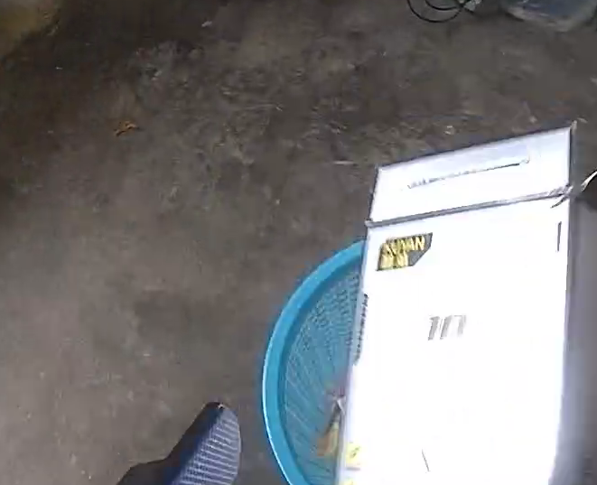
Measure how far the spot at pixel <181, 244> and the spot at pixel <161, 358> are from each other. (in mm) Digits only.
144
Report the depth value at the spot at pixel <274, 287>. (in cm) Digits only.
64.3
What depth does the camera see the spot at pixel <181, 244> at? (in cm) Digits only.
67.7
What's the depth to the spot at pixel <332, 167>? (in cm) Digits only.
72.5
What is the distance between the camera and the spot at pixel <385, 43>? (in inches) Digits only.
33.5
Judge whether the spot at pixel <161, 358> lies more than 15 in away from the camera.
yes
